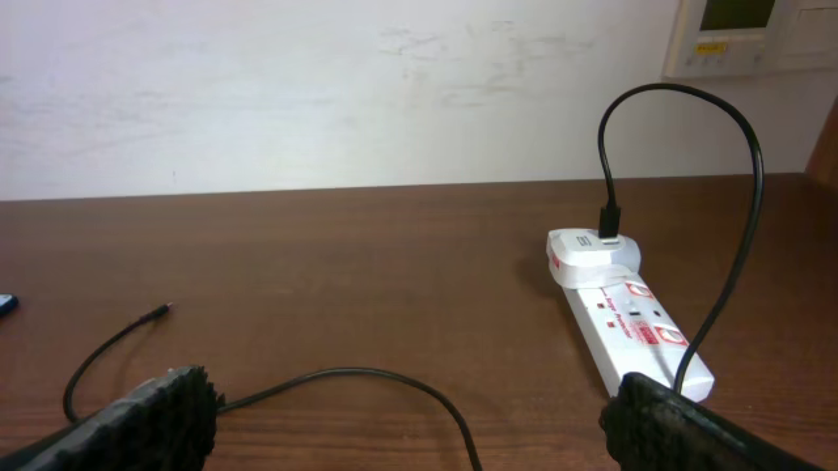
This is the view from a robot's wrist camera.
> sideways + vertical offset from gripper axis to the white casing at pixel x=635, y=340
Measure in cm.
Right 15.7 cm, down 12.5 cm
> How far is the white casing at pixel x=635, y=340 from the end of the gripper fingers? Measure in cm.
Roughly 26.6 cm
